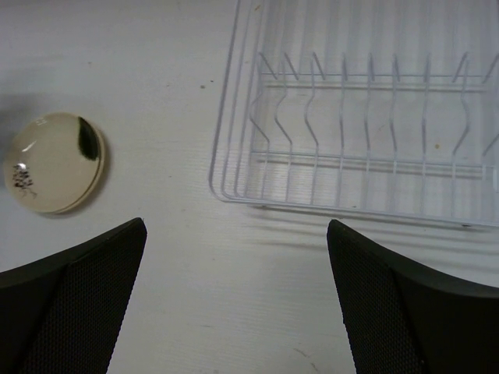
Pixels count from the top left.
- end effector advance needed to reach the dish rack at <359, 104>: 258 mm
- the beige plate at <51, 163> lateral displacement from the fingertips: 303 mm to the left
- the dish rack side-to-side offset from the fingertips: 148 mm to the right
